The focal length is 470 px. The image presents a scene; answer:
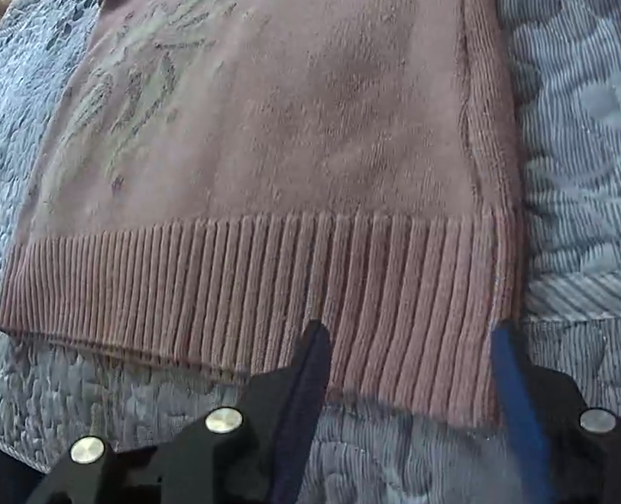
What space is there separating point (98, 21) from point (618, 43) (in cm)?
51.8

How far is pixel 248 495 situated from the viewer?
2.70 inches

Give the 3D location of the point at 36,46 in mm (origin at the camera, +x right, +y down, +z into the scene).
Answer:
(-461, -308, 608)

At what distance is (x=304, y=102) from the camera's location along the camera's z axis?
9.09 inches

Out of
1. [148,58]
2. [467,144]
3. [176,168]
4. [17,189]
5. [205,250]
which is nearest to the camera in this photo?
[467,144]

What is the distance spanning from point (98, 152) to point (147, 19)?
0.465ft

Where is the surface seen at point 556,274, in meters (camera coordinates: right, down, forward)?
(0.087, 0.009, 0.151)

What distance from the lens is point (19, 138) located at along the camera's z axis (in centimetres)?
47.3

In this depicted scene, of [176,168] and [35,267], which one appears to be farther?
[35,267]

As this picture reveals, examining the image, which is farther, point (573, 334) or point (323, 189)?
point (323, 189)

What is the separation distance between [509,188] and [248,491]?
135 mm

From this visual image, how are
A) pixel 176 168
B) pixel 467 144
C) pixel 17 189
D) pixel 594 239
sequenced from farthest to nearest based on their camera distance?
pixel 17 189
pixel 176 168
pixel 467 144
pixel 594 239

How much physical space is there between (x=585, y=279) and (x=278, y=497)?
0.128 meters

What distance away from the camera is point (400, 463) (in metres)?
0.173

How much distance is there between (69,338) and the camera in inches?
12.54

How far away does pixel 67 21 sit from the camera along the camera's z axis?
0.538 metres

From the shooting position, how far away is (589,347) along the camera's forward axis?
13.6 cm

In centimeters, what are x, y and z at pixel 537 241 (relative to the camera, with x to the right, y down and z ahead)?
(8.3, -0.3, 15.8)

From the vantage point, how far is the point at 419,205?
18.6 centimetres

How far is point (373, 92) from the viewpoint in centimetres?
21.4

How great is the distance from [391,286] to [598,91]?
0.114 meters

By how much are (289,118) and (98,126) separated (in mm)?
200

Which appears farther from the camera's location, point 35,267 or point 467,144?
point 35,267
